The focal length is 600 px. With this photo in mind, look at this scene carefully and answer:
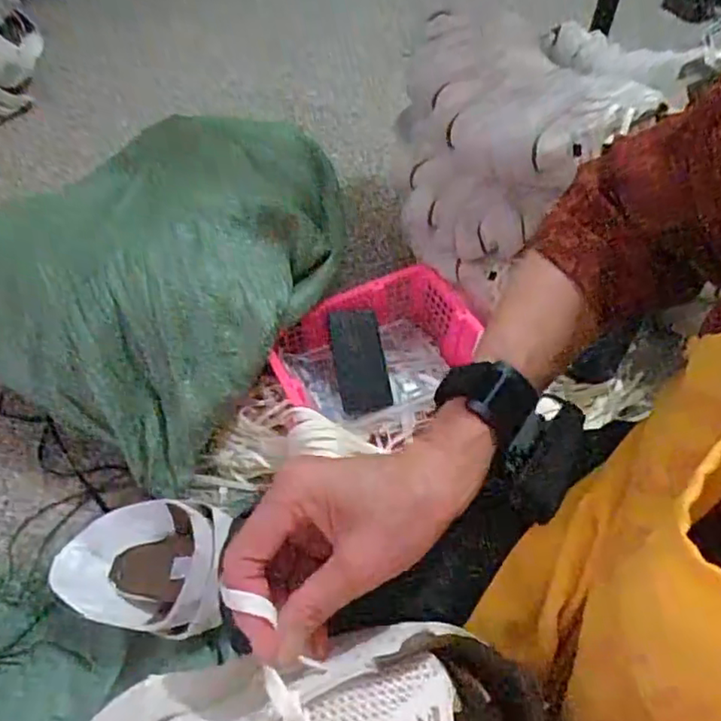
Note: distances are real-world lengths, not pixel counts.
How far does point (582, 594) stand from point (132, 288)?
694mm

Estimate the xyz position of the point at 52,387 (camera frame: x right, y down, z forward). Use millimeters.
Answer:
(-425, 37, 828)

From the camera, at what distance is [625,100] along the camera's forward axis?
756 mm

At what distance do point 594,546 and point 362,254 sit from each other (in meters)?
0.87

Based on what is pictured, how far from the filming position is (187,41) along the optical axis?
3.985ft

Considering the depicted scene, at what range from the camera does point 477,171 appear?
2.992ft

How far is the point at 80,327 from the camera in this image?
0.82 m

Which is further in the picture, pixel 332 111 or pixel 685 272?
pixel 332 111

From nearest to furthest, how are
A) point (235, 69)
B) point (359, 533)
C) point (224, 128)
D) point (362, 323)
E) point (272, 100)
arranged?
point (359, 533) < point (362, 323) < point (224, 128) < point (235, 69) < point (272, 100)

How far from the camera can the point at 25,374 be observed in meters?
0.83

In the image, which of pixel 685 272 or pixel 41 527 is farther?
pixel 41 527

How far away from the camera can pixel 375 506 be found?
300mm

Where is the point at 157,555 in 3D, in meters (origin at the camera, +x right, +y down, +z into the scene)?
(-0.262, 0.253, 0.778)

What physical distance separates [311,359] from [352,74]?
2.577ft

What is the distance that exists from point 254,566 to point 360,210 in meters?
0.91

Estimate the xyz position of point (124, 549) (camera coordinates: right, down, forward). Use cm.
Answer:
(-30.7, 24.5, 78.2)

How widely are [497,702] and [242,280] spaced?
654 millimetres

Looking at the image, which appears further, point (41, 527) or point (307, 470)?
point (41, 527)

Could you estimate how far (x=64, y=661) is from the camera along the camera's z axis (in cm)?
72.0

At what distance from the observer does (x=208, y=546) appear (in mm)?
706

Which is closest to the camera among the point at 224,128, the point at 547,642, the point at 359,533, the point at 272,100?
the point at 359,533

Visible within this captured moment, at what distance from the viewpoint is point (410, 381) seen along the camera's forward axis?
0.97 metres

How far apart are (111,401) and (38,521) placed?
21.2cm
